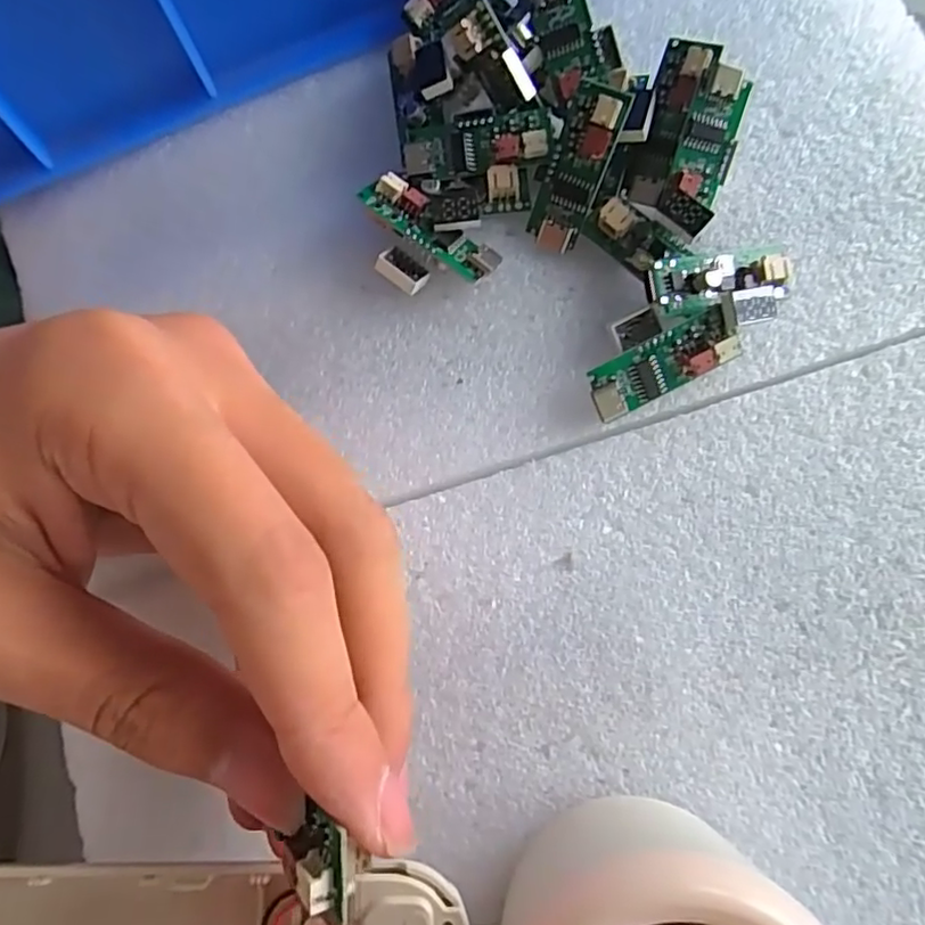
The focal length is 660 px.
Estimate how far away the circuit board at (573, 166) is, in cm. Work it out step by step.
Endpoints: (607, 85), (548, 250)
Actual size ≈ 4.5 cm
Size in the image = √((607 - 548)² + (250 - 85)²) = 175 px
Distance from the camera = focal length × actual size / size in the image = 660 × 4.5 / 175 = 17.0 cm
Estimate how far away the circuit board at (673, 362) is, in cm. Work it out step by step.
Endpoints: (592, 400), (736, 325)
Actual size ≈ 3.9 cm
Size in the image = √((736 - 592)² + (400 - 325)²) = 162 px
Distance from the camera = focal length × actual size / size in the image = 660 × 3.9 / 162 = 15.9 cm
